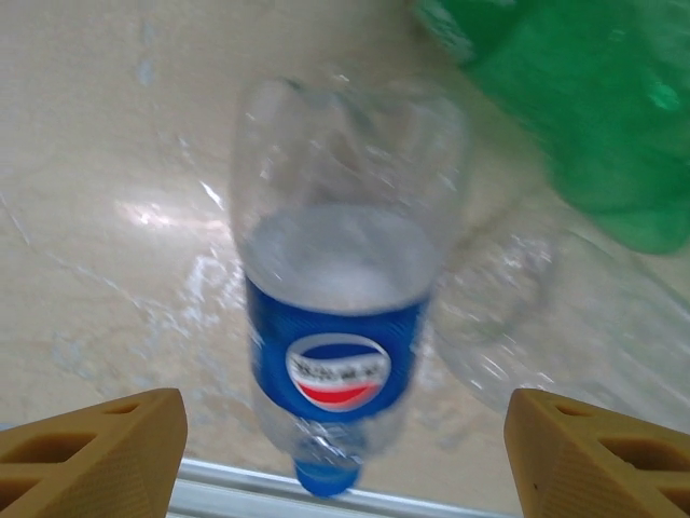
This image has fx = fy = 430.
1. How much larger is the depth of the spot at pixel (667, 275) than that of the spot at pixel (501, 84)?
about 58 millimetres
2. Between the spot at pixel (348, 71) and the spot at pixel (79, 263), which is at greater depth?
the spot at pixel (79, 263)
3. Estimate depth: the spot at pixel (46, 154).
about 151 millimetres
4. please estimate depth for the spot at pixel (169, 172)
about 151 millimetres
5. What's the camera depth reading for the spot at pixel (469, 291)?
about 163 millimetres
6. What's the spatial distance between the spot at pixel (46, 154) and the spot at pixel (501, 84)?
about 153 millimetres
